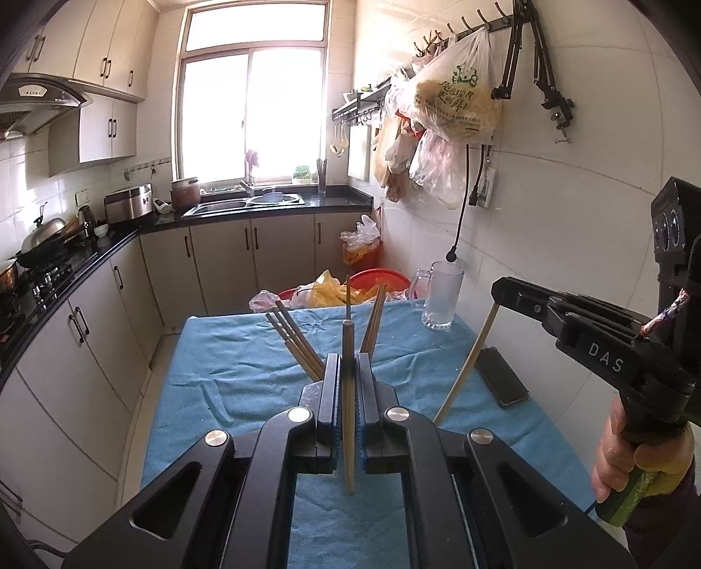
Along the camera's viewing axis, point <533, 358> is 0.545 m out.
Along the camera's viewing axis, point <526, 99> is 0.418 m out.
Along the camera's viewing axis, point <507, 441> is 0.349 m out.
